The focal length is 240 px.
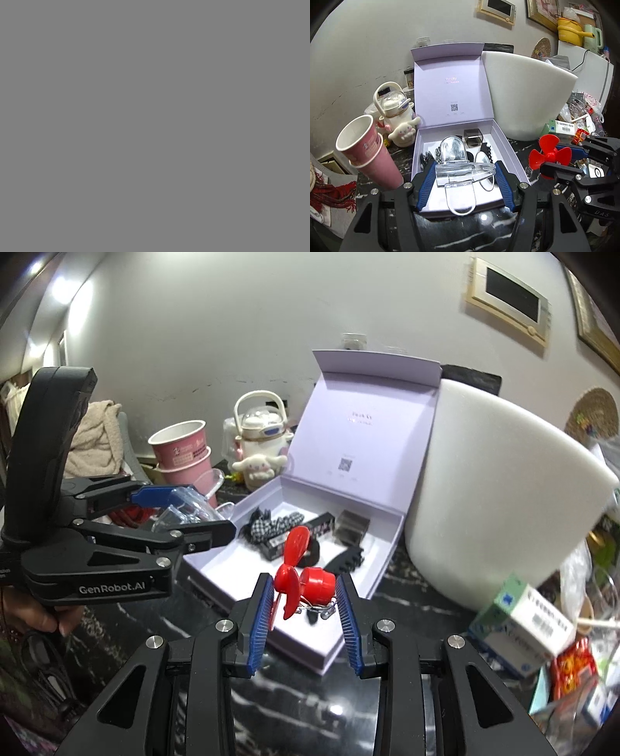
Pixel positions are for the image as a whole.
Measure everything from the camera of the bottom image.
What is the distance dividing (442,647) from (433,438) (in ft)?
1.016

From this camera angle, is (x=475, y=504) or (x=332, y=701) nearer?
(x=332, y=701)

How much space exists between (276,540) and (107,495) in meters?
0.229

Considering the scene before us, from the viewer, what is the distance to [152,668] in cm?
5.0

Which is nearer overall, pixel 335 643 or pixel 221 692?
pixel 221 692

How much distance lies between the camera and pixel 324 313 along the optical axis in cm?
41.6

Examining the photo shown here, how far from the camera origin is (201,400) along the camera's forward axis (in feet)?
2.252

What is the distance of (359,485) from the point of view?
34.6cm

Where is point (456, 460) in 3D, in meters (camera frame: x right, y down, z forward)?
(0.171, -0.063, 0.226)

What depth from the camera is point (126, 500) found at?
0.148 meters

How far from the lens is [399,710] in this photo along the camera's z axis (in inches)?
1.62

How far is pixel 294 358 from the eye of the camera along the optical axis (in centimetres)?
51.6

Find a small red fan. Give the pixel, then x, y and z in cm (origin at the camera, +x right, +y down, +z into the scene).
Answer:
[306,582], at (0.1, 3.3, 11.7)

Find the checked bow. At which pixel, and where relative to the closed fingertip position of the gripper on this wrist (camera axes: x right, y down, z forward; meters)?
(277, 523), offset (-0.039, -0.027, 0.195)

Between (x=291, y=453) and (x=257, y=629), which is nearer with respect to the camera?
(x=257, y=629)

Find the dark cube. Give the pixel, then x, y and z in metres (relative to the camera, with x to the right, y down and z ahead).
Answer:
(353, 528), at (0.067, 0.016, 0.333)

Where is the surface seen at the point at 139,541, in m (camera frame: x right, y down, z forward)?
(-0.086, 0.013, 0.102)

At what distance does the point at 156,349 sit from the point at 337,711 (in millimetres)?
1107

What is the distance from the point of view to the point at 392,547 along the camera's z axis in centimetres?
28.1

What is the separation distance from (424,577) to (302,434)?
0.304 meters
